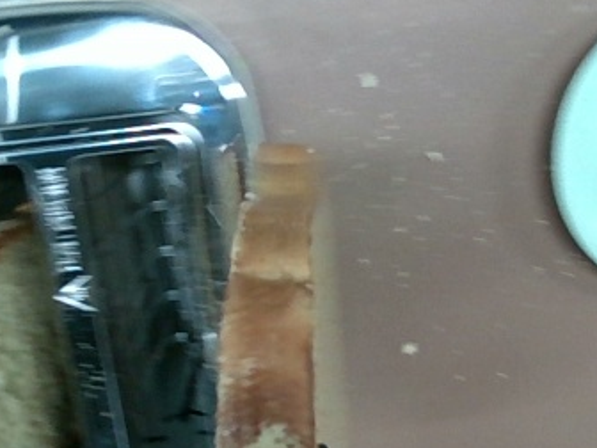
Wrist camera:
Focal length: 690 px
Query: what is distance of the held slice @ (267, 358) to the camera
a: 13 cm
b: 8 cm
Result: a
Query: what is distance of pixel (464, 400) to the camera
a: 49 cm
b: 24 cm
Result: a
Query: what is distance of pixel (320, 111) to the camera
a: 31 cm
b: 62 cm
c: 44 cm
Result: c
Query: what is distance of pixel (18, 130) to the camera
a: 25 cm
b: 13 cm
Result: a
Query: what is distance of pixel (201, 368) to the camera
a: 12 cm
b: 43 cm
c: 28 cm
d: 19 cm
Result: c
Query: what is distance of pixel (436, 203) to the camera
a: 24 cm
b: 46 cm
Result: b
